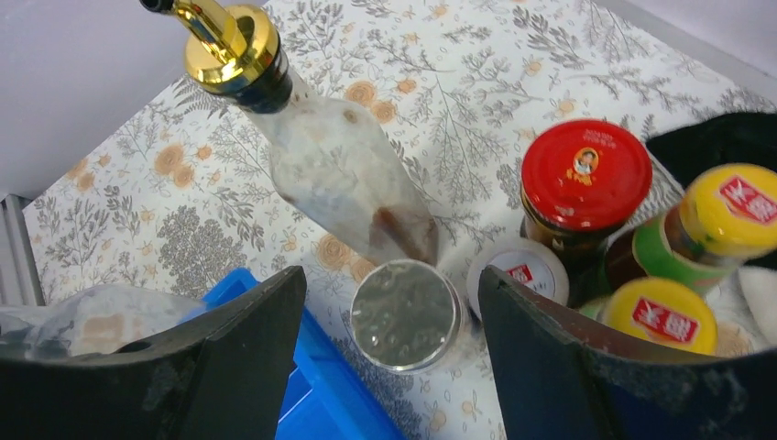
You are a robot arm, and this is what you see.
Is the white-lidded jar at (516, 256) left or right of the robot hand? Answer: right
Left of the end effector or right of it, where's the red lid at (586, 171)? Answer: right
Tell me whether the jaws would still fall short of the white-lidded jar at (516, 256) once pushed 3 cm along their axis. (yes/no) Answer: yes
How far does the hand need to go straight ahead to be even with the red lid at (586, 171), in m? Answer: 0.076 m
